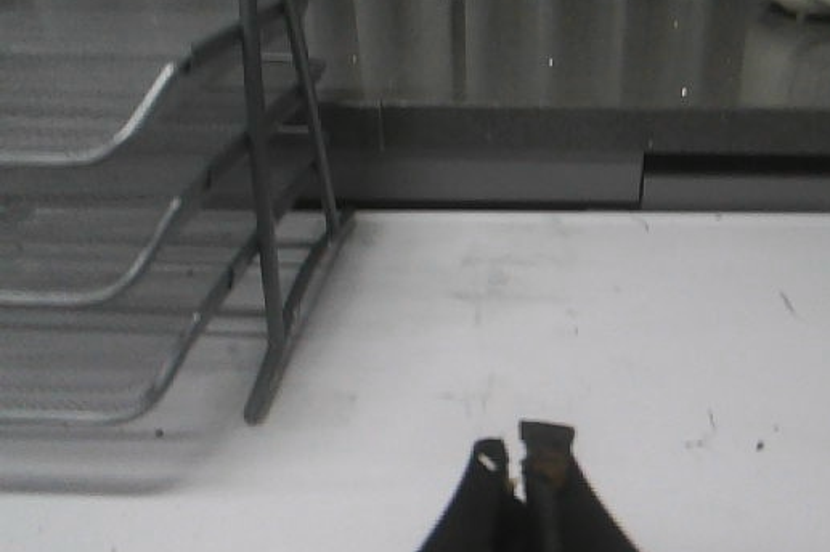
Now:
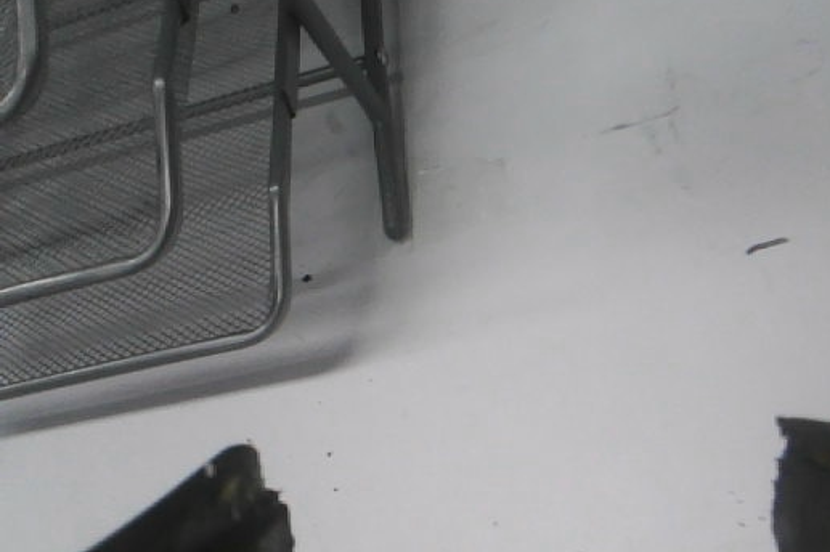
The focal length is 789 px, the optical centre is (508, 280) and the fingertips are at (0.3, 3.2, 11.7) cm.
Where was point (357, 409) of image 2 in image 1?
[156, 524]
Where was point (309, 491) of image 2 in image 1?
out of view
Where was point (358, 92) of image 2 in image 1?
[272, 318]
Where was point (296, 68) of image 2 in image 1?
[231, 292]
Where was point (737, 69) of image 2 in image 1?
[535, 384]
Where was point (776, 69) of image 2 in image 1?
[560, 390]
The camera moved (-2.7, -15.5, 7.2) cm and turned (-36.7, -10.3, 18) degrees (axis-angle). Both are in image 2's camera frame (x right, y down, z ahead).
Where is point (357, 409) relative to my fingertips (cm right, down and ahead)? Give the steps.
Same point in image 1: (156, 524)
Lens distortion: small
Corrected for the turn = (156, 524) rotated by (36.7, 10.3, -18) degrees = (329, 79)
Shift in y = 79 - 409 = -330 px
Pixels from centre = 79 - 280 = -201 px
Depth = (focal length * move down - pixels from centre * move ahead) / shift = (789 * (-15.5) - (-201) * 7.2) / (-330) = (-12229.5 - (-1447.2)) / (-330) = -10782.3 / (-330) = 32.7 cm
Right of the camera = (x - centre x) * depth / focal length = (357 - 508) * 32.7 / 789 = -6.3 cm
Down from the camera = (y - centre y) * depth / focal length = (409 - 280) * 32.7 / 789 = 5.3 cm
From the fingertips = (right, down, depth) - fingertips = (-6.3, 5.3, 32.7) - (0.3, 3.2, 11.7) = (-6.6, 2.1, 21.0) cm
If I closed now, would that point be between the fingertips? no
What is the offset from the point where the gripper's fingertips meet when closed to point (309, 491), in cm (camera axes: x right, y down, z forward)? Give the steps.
Same point in image 1: out of view, so can't triangulate
Depth by eye ≈ 31.8 cm
Right of the camera = (x - centre x) * depth / focal length = (309 - 508) * 31.8 / 789 = -8.0 cm
Down from the camera = (y - centre y) * depth / focal length = (491 - 280) * 31.8 / 789 = 8.5 cm
From the fingertips = (right, down, depth) - fingertips = (-8.0, 8.5, 31.8) - (0.3, 3.2, 11.7) = (-8.3, 5.3, 20.1) cm
If I closed now, would that point be between the fingertips? no
